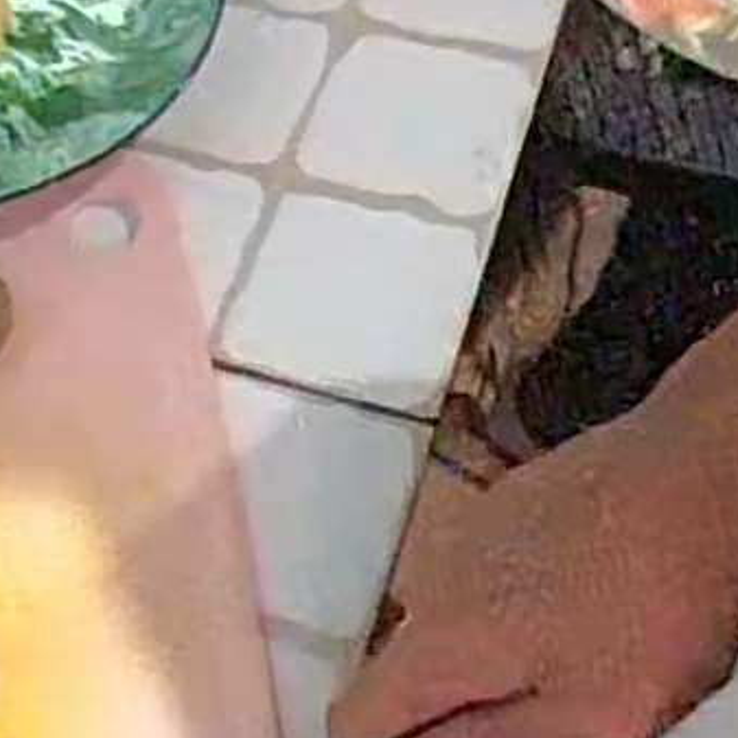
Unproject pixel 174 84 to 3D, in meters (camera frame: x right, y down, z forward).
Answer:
(-0.074, -0.108, 0.517)

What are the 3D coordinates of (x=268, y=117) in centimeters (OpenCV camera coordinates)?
(-3.9, -9.9, 54.0)

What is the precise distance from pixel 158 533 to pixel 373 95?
0.643ft

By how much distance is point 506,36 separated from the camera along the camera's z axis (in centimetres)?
55.7

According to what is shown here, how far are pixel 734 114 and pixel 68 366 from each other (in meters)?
0.435

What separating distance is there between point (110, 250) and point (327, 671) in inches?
6.75

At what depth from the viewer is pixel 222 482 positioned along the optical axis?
470mm

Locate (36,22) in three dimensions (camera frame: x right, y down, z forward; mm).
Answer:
(-137, -143, 557)

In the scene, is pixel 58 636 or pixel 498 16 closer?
pixel 58 636

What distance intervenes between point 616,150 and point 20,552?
0.424 meters

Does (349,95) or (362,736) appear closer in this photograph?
(362,736)

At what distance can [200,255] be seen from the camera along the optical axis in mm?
507

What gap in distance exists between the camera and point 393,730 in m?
0.388

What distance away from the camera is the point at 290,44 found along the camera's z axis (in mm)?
552

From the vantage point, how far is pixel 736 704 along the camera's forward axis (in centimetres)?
32.5

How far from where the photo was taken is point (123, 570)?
450mm

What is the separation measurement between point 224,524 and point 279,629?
0.040 meters

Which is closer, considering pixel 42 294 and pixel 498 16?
pixel 42 294

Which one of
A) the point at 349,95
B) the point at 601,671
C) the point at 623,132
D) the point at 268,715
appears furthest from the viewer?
the point at 623,132

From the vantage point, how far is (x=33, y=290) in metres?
0.489

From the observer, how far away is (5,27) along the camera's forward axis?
0.549 meters

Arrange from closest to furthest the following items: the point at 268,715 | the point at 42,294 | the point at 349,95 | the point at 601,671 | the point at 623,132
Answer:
1. the point at 601,671
2. the point at 268,715
3. the point at 42,294
4. the point at 349,95
5. the point at 623,132

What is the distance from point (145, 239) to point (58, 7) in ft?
0.414
